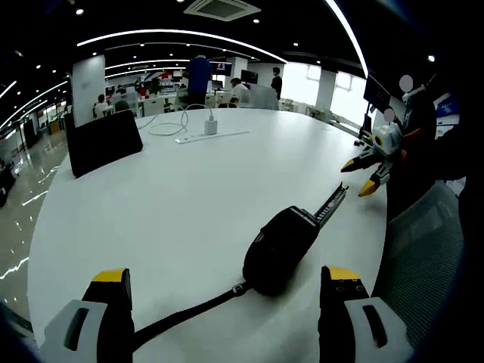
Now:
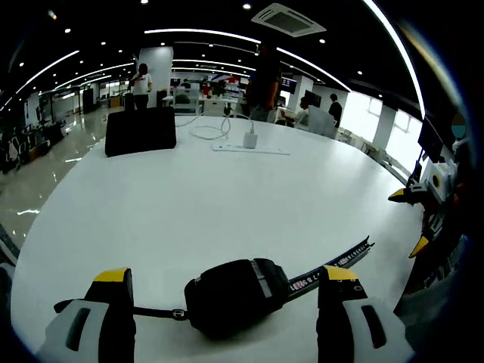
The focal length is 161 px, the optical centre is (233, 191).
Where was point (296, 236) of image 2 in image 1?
[287, 195]
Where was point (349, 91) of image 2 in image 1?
[285, 63]
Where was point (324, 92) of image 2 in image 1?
[259, 68]
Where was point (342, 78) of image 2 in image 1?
[278, 52]
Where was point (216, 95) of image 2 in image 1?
[154, 94]
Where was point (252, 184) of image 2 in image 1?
[231, 163]
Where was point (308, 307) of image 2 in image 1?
[323, 244]
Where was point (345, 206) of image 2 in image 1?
[312, 165]
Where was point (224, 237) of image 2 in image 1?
[233, 212]
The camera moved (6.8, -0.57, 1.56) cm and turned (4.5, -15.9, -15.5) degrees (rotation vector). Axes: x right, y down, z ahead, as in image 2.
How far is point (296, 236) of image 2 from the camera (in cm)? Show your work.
Match in image 1: (287, 195)
Lens distortion: too large to triangulate
Depth ≈ 24.2 cm
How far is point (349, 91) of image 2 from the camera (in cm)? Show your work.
Match in image 1: (285, 63)
Lens distortion: too large to triangulate
Depth ≈ 394.2 cm
